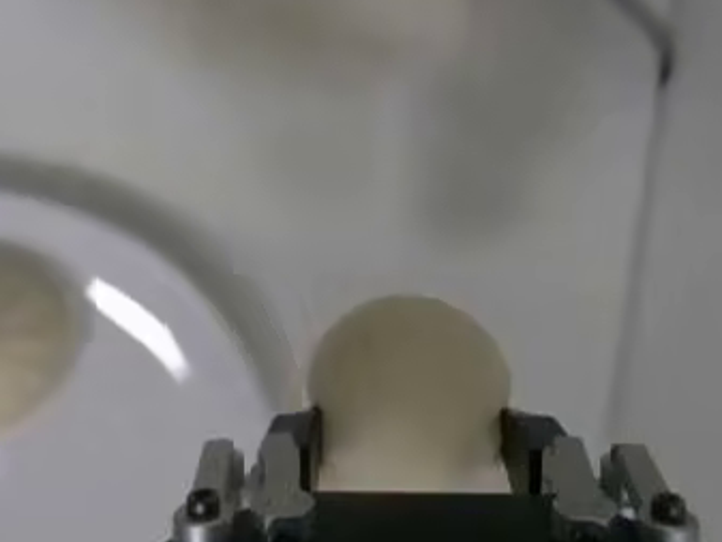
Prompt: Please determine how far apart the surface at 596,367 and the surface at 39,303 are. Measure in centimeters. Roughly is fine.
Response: I'd say 36 cm.

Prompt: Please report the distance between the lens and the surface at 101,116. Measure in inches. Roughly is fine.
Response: The surface at 101,116 sits about 16 in away.

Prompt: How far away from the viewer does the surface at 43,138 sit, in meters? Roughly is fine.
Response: Looks like 0.40 m.

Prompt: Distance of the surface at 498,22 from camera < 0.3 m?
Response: no

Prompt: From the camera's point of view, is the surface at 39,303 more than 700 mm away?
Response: no

